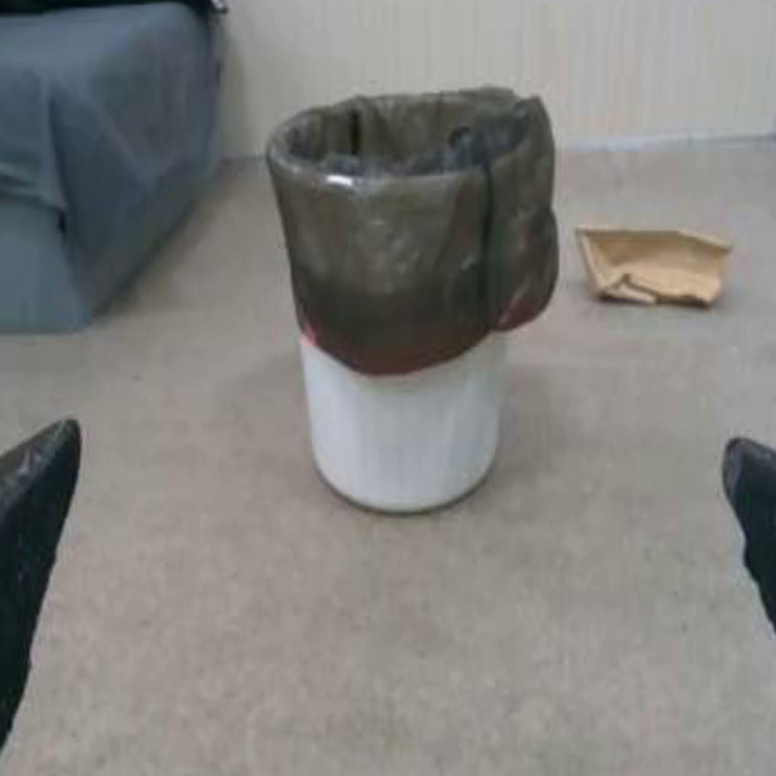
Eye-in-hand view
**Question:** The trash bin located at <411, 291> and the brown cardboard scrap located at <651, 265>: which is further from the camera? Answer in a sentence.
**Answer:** Depth comparison of the trash bin located at <411, 291> and the brown cardboard scrap located at <651, 265>: the farther is the brown cardboard scrap.

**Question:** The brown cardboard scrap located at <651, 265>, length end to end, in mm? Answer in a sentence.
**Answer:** A ruler laid along the brown cardboard scrap located at <651, 265> would read about 180 millimetres.

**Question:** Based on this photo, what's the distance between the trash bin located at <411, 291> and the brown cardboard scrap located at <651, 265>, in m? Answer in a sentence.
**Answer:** The estimated distance from the brown cardboard scrap located at <651, 265> to the trash bin located at <411, 291> is 0.563 metres.

